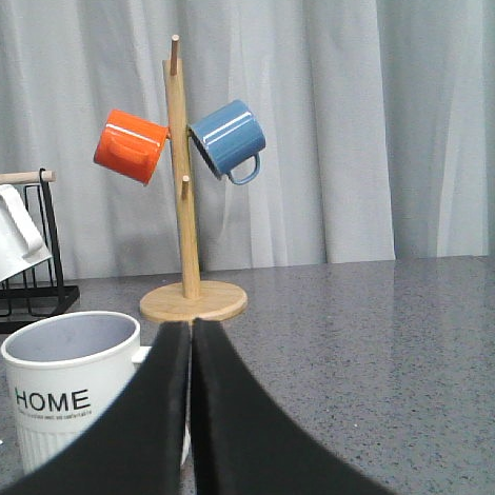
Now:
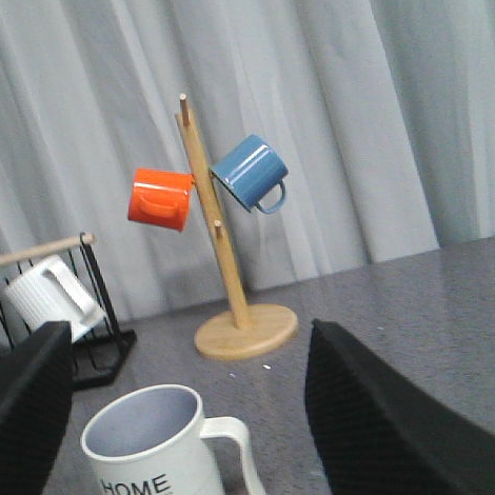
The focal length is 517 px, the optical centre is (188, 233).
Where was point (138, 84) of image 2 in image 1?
[130, 34]
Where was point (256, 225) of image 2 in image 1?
[222, 203]
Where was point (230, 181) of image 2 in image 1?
[206, 142]
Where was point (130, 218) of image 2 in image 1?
[95, 160]
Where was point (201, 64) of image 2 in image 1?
[198, 27]
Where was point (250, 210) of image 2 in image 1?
[220, 177]
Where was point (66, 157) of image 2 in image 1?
[41, 95]
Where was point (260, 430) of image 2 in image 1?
hidden
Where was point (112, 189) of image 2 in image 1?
[82, 138]
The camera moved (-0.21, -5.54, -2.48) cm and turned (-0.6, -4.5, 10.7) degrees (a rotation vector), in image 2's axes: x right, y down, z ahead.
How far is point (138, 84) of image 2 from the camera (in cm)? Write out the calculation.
Same point in image 1: (130, 34)
Lens distortion: small
With the camera's turn undone = (130, 34) rotated by (0.6, 4.5, -10.7) degrees = (134, 40)
Disparity in y = 40 - 84 = -44 px
Pixels from centre = 40 - 233 = -193 px
Depth = (focal length * move down - pixels from centre * move ahead) / disparity = (517 * (-5.54) - (-193) * (-2.48)) / (-44) = (-2864.18 - 478.64) / (-44) = -3342.82 / (-44) = 76.0 cm
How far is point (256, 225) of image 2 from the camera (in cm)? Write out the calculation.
Same point in image 1: (222, 203)
Lens distortion: small
With the camera's turn undone = (222, 203) rotated by (0.6, 4.5, -10.7) degrees = (256, 188)
Disparity in y = 188 - 225 = -37 px
Pixels from centre = 188 - 233 = -45 px
Depth = (focal length * move down - pixels from centre * move ahead) / disparity = (517 * (-5.54) - (-45) * (-2.48)) / (-37) = (-2864.18 - 111.6) / (-37) = -2975.78 / (-37) = 80.4 cm
